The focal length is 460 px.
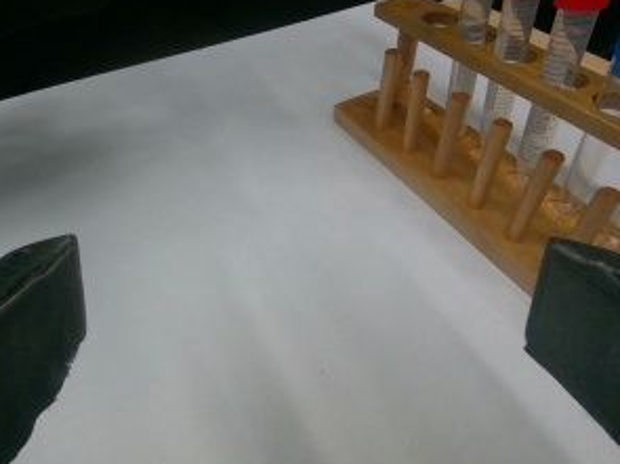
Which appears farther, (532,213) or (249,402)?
(532,213)

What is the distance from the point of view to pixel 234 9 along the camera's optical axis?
0.536m

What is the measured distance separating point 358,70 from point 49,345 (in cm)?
40.3

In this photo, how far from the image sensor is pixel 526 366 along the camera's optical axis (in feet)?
0.764

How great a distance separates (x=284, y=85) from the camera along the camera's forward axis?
16.15 inches

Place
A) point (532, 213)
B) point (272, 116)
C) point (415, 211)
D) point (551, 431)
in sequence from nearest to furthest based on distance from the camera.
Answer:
point (551, 431), point (532, 213), point (415, 211), point (272, 116)

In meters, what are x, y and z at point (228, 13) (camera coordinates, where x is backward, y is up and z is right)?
(-0.534, 0.262, -0.099)

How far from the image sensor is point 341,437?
0.206 m

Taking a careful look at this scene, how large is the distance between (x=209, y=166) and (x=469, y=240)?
0.601 ft

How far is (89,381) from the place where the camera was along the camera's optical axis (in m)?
0.218

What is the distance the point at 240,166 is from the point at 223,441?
0.632 feet

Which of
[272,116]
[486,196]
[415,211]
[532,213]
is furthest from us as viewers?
[272,116]

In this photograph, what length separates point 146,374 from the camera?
222 millimetres

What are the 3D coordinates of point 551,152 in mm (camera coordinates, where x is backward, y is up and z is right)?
(-229, 38, 113)

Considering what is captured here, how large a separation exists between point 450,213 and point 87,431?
234 millimetres

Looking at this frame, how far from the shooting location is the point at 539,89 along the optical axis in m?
0.246

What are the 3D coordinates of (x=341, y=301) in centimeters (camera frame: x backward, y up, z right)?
(-25.6, -3.8, 1.7)

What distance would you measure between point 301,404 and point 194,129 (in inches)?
9.42

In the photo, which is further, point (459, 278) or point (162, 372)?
point (459, 278)

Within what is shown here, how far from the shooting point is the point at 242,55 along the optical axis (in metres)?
0.447

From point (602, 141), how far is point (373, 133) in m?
0.143

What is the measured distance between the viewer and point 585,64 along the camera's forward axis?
0.461 m

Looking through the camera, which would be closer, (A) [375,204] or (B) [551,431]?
(B) [551,431]
